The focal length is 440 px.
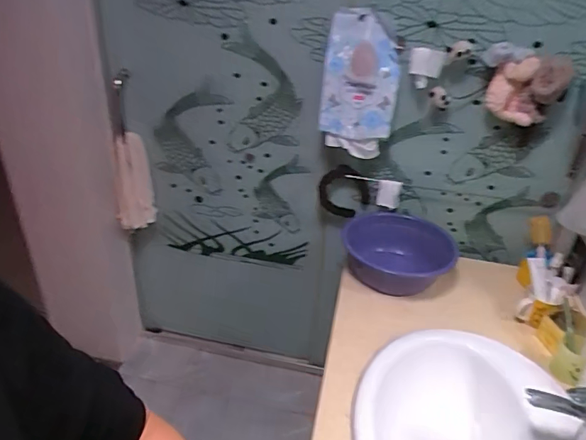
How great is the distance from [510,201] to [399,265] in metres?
0.383

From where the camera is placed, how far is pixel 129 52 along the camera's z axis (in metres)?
1.433

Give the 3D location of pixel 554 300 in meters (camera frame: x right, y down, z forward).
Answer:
(0.663, 0.204, 1.112)

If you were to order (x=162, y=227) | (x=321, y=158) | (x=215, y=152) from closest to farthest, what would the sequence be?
(x=321, y=158)
(x=215, y=152)
(x=162, y=227)

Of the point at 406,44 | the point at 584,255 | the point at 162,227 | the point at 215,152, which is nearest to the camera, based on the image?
the point at 584,255

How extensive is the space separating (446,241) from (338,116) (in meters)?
0.532

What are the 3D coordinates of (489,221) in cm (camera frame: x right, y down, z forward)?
(61.7, 0.3, 137.7)

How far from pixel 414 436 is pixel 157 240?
1194 mm

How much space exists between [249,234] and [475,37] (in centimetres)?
97.2

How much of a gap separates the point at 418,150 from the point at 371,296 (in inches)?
18.14

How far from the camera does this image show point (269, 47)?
135.7cm

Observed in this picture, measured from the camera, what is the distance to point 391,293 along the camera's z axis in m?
1.216

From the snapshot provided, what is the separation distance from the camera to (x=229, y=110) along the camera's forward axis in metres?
1.427

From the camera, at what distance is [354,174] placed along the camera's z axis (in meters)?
1.375

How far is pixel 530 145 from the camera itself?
3.974 feet

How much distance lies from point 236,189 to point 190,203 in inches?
8.14

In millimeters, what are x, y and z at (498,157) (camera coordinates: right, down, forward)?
(591, -181, 1263)

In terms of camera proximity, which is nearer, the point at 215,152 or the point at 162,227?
the point at 215,152

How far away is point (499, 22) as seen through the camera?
3.577 feet

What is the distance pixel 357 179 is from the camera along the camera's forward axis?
4.549 feet

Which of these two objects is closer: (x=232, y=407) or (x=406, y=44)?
(x=406, y=44)

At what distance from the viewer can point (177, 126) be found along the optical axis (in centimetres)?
150.4

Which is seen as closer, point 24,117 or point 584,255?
point 584,255
